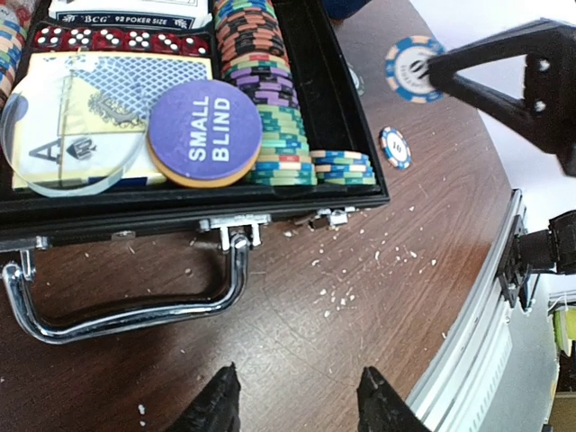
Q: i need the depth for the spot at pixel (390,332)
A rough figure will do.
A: 20 centimetres
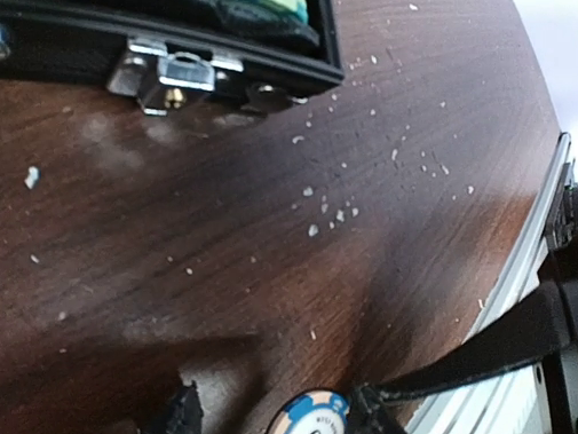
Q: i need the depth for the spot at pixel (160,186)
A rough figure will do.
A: 10 centimetres
